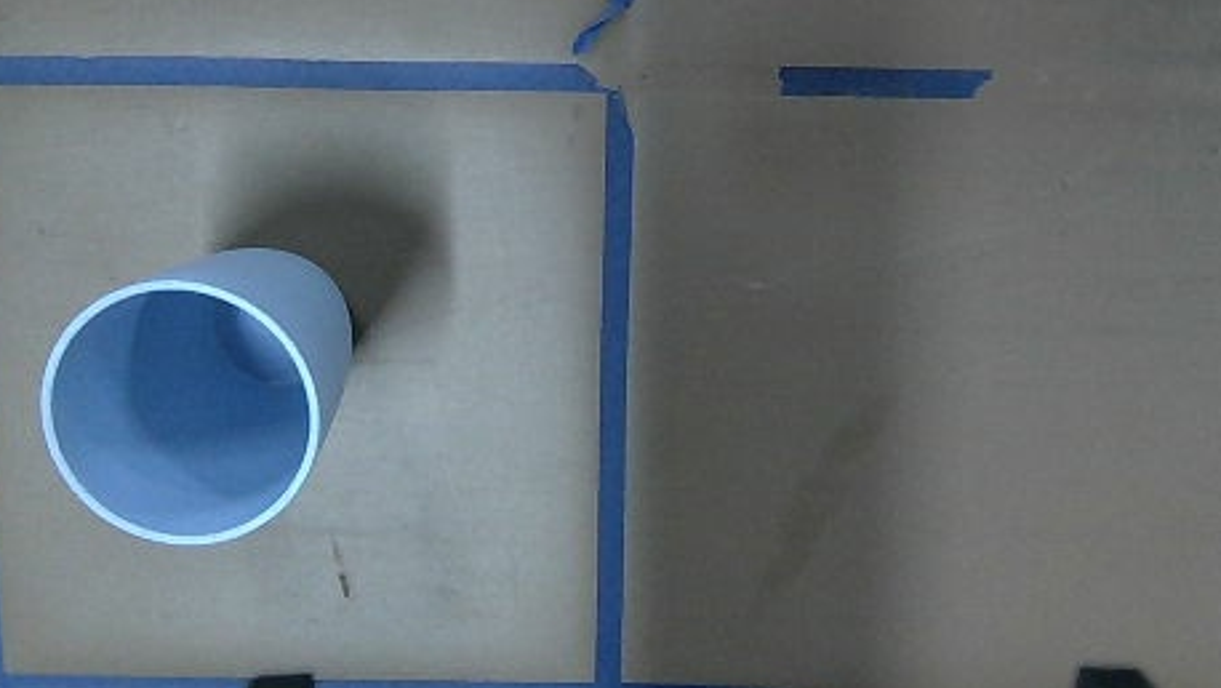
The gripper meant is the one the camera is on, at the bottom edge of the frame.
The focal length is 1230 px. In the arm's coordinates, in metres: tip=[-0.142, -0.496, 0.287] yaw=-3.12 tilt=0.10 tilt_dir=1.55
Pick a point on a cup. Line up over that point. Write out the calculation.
Cup: at (193, 382)
Going straight down, the gripper lands at: (644, 237)
Gap right in the picture ~ -0.159 m
Gap up in the picture ~ -0.046 m
Picture right, in the arm's axes = (cos(yaw), sin(yaw)) = (cos(-3.12), sin(-3.12)) = (-1.000, -0.022)
Picture up, in the arm's axes = (-sin(yaw), cos(yaw)) = (0.022, -1.000)
Move = gap right * picture right + gap up * picture up = -0.159 * (-1.000, -0.022) + (-0.046) * (0.022, -1.000) = (0.158, 0.049) m
Goal = tip + move = (-0.142, -0.496) + (0.158, 0.049) = (0.016, -0.447) m
Distance to move = sqrt(0.158**2 + 0.049**2) = 0.165 m
Lined up to begin with (within 0.02 m)? 0.165 >= 0.02, so no
